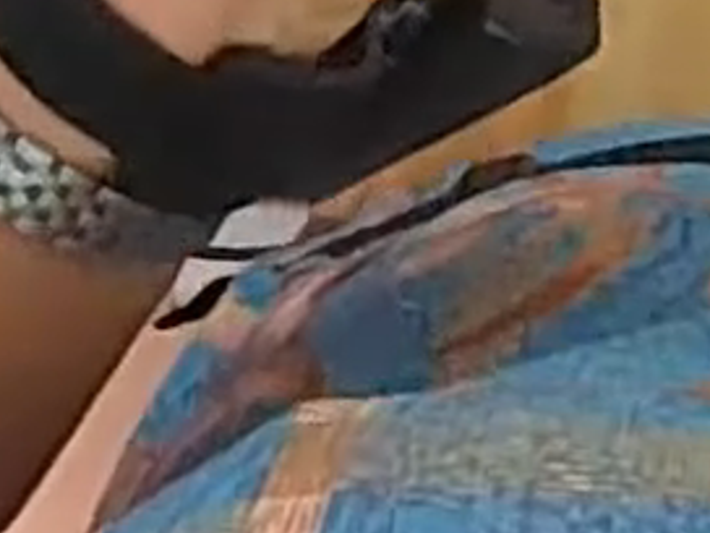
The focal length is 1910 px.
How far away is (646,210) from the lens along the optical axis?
0.382 m

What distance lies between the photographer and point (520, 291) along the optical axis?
0.368 meters

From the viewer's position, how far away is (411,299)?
0.375m

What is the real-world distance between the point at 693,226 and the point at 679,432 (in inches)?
4.72

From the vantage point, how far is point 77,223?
0.306m

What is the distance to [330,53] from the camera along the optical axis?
1.021ft

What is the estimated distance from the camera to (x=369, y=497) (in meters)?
0.240

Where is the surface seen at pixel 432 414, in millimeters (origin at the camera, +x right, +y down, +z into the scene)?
(11, 20, 263)

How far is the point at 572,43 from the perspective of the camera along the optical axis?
0.339 meters

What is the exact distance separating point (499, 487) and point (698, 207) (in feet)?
0.510

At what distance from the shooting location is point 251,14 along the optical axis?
0.287m

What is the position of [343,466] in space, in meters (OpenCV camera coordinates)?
(-0.001, 0.026, 0.249)

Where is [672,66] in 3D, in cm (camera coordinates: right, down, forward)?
(9.3, -5.9, 55.7)

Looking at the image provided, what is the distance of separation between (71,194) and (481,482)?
0.312 ft

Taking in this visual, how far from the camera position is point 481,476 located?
242 millimetres
